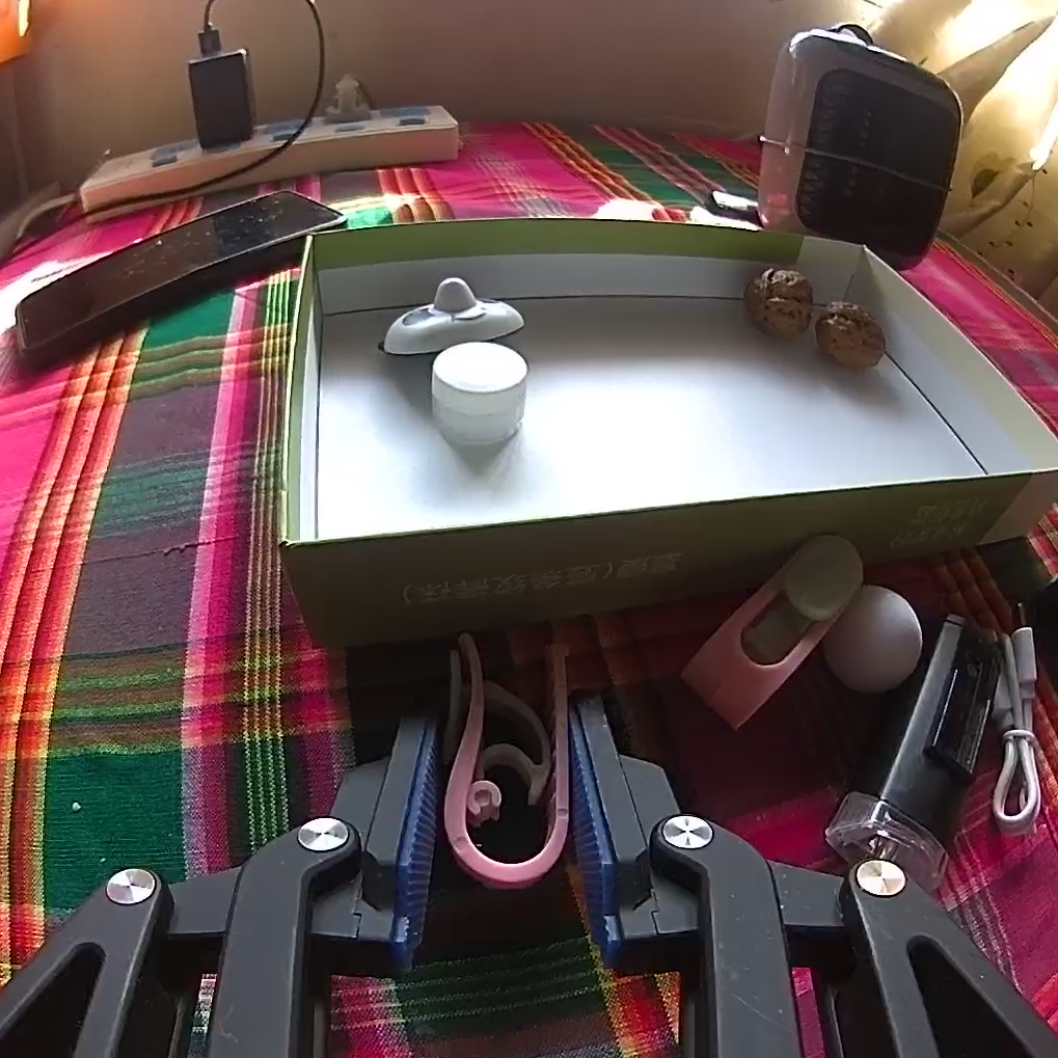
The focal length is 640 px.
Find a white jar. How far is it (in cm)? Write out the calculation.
Pixel: (479, 383)
Opposite edges: (431, 393), (524, 393)
Span in the image = 524 − 431 = 93 px
Physical span ≈ 2.5 cm
Depth = focal length × physical span / span in the image = 640 × 2.5 / 93 = 17.2 cm
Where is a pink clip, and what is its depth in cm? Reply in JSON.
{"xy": [473, 801], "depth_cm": 10.9}
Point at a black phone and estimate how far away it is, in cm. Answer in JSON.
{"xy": [253, 238], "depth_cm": 25.2}
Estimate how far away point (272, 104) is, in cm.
41.9
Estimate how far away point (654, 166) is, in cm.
38.6
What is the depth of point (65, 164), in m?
0.401
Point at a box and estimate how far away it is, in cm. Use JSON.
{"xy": [681, 449], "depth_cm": 18.4}
